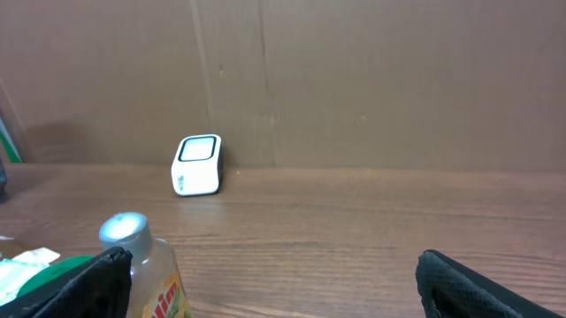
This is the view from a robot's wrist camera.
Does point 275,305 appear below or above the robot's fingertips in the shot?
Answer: Below.
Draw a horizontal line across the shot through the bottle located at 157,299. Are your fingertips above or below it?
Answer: Above.
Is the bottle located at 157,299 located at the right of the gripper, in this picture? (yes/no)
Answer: No
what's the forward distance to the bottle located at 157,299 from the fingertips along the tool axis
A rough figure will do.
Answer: Roughly 3 in.
